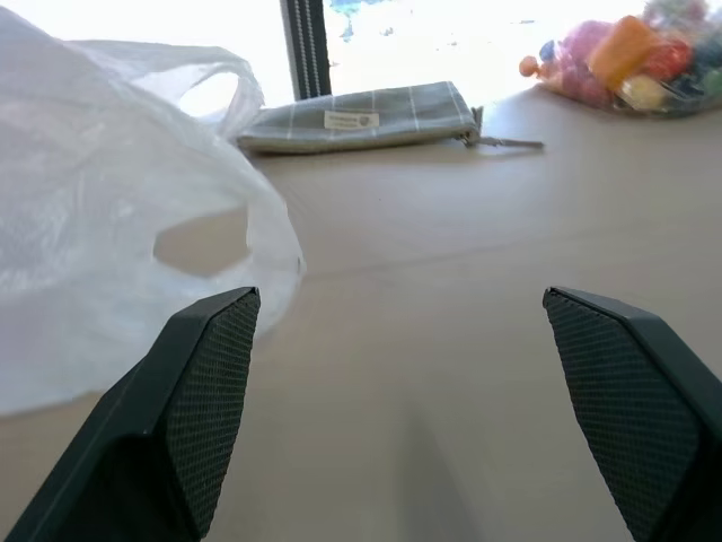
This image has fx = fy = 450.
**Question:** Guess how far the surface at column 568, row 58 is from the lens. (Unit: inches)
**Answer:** Somewhere near 18.9 inches.

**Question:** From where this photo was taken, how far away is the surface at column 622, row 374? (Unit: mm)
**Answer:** I'd estimate 74 millimetres.

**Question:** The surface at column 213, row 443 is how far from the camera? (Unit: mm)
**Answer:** The camera is 73 millimetres from the surface at column 213, row 443.

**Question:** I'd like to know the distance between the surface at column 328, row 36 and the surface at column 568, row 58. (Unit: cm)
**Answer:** Straight line: 37.1 centimetres.

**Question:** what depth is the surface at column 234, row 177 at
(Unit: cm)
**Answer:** 17.1 centimetres from the camera.

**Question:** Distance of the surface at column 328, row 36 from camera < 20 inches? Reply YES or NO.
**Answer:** NO

